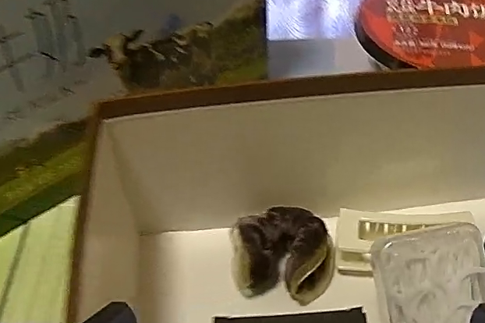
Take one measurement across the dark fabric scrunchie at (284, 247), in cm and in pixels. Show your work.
Actual span ≈ 4.9 cm
Opposite edges: (282, 206), (282, 285)
Apparent span = 285 − 206 = 79 px
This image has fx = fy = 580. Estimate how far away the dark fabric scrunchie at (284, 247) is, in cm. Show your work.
Distance from the camera = focal length × actual span / apparent span = 580 × 4.9 / 79 = 36.0 cm
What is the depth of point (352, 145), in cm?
33.5
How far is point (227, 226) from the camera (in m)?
0.373
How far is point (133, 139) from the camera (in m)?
0.308
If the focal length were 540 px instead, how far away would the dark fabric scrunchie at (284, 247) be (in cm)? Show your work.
Distance from the camera = focal length × actual span / apparent span = 540 × 4.9 / 79 = 33.5 cm
